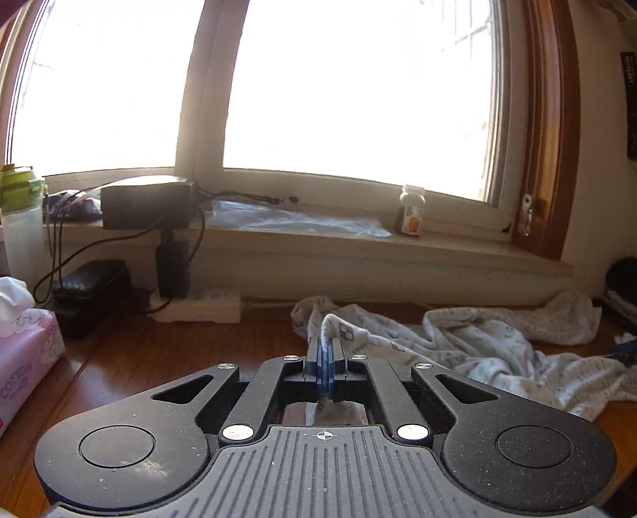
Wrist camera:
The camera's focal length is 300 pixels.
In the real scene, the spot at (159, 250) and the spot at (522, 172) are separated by 71.2 cm, point to point.
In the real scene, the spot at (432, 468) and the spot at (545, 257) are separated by 64.8 cm, point to point.
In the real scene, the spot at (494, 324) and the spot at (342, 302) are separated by 23.1 cm, point to point.
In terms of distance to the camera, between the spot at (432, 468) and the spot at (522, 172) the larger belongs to the spot at (522, 172).
